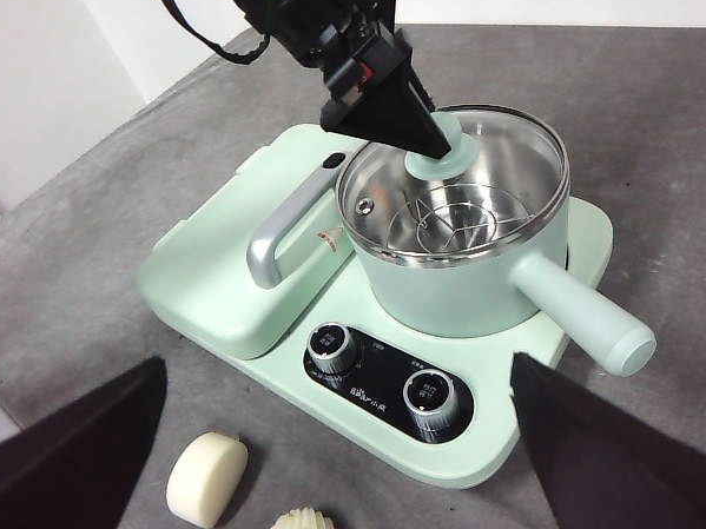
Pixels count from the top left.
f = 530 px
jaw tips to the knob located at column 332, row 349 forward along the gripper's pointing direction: 223 millimeters.
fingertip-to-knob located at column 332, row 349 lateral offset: 4 millimeters left.
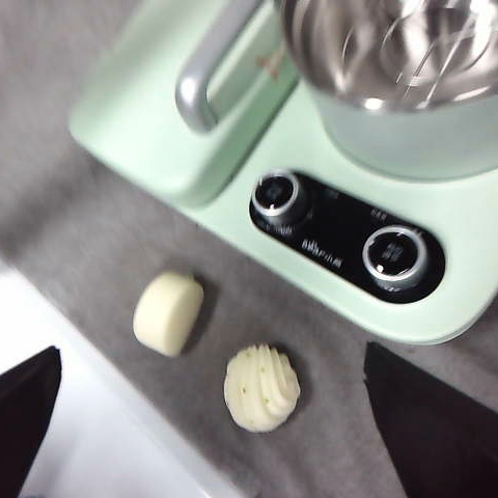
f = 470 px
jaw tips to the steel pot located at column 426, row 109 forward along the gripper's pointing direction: 118 millimeters.
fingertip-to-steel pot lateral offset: 97 millimeters right.
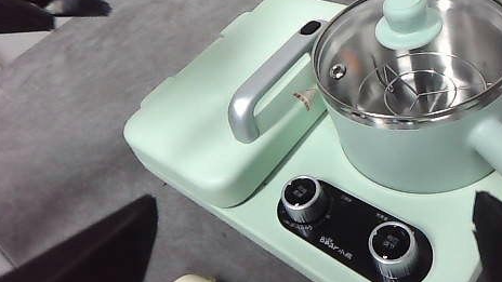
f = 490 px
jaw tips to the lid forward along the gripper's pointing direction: 247 millimeters.
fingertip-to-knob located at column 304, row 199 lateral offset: 9 millimeters left.
